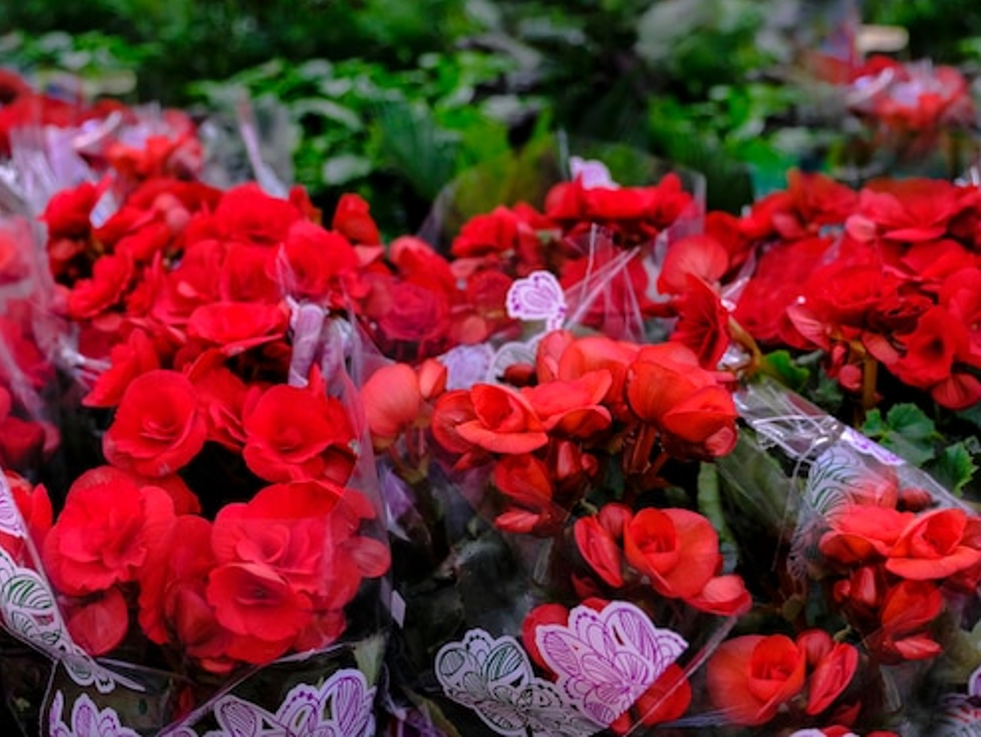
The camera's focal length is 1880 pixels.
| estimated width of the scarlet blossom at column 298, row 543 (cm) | 6.8 |
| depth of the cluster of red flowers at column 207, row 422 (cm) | 81.0 |
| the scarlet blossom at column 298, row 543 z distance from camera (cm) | 73.8 |
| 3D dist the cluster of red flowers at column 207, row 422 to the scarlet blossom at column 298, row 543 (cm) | 9.4 |
